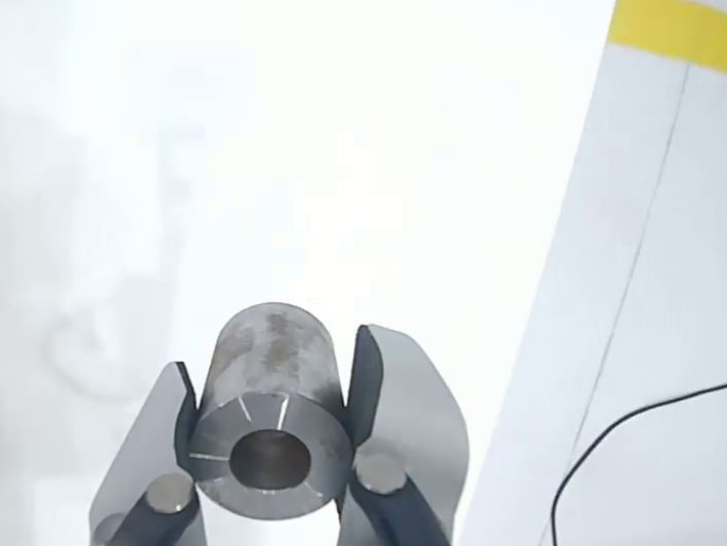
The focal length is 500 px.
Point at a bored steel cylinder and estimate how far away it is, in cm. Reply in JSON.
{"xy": [269, 445], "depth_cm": 11.0}
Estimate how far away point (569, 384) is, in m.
1.021
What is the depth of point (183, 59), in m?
0.277
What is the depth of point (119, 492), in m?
0.089
